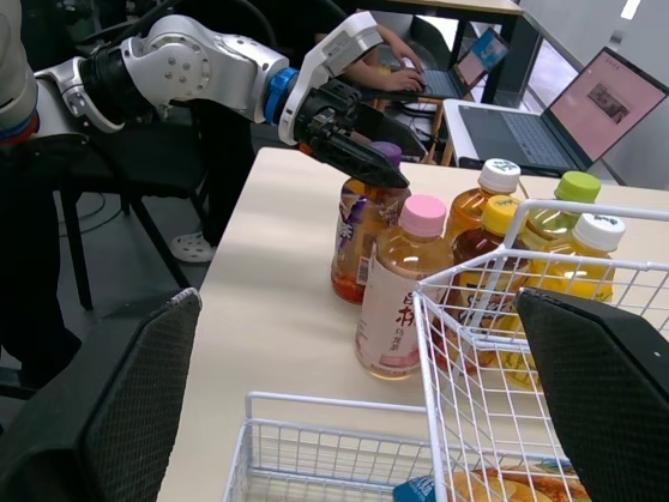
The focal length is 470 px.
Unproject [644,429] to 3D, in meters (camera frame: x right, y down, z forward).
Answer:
(0.044, 0.025, 0.066)

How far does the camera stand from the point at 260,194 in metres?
0.626

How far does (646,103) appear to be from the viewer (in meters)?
1.071

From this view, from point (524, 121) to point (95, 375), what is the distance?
1436 millimetres

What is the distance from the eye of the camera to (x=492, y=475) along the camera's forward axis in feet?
0.914

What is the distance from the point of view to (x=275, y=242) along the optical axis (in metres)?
0.544

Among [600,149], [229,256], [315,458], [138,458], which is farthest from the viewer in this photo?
[600,149]

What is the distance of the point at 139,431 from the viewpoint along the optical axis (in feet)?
0.224

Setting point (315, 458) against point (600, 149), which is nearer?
point (315, 458)

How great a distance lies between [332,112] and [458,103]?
1127 mm

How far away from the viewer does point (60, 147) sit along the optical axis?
0.385 m

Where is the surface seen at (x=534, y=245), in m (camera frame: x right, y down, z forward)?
(0.160, -0.004, 0.379)

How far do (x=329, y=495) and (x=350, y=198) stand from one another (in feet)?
0.781

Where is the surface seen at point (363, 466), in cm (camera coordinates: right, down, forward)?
(2.1, 15.6, 33.4)

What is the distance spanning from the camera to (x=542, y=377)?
0.094 meters

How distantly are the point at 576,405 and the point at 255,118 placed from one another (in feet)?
1.256

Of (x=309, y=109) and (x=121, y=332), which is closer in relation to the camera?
(x=121, y=332)

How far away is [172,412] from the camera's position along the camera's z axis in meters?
0.083

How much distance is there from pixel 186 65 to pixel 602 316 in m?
0.372

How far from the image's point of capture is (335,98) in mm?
397

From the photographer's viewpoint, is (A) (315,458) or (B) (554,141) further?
(B) (554,141)

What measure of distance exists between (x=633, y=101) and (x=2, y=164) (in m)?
1.250

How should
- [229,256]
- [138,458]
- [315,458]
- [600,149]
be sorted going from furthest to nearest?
[600,149] > [229,256] > [315,458] > [138,458]
